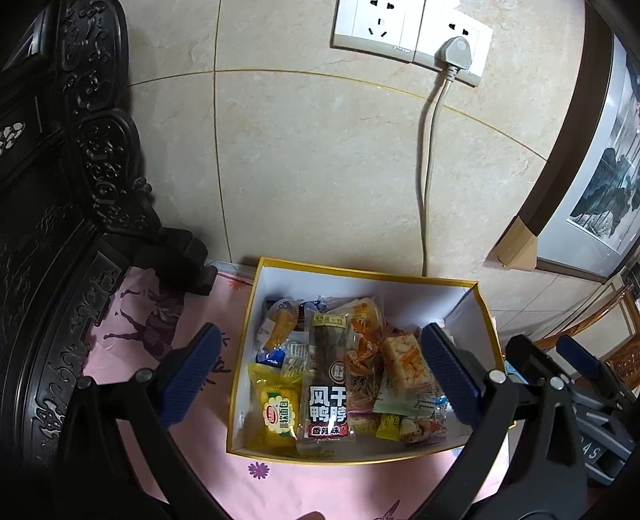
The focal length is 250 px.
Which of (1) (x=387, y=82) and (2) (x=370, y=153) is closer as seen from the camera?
(1) (x=387, y=82)

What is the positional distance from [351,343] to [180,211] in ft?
1.096

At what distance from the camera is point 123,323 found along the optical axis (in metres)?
0.305

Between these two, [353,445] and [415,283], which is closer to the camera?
[353,445]

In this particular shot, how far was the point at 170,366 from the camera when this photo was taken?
75 mm

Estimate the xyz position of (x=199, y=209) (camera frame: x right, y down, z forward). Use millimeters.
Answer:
(-191, -72, 354)

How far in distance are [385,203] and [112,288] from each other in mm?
438

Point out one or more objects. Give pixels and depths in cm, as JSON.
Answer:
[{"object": "pink cloth", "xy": [160, 320], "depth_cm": 32.9}, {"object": "dark duck-neck pack", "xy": [328, 384], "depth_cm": 22.4}, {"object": "orange-white biscuit pack", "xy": [406, 366], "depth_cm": 26.4}, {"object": "yellow pack", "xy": [278, 412], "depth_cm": 21.5}]

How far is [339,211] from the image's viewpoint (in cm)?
34.6

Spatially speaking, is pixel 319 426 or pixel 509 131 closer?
pixel 319 426

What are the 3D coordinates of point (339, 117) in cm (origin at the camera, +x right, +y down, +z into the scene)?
(2.3, -15.4, 24.7)

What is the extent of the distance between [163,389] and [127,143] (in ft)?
0.853

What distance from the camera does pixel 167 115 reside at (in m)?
0.239

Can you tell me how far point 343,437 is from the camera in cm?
19.9

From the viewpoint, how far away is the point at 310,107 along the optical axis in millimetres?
240

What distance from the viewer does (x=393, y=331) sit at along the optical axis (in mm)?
359

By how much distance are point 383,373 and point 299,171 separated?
0.284 m

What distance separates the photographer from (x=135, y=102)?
0.712 feet
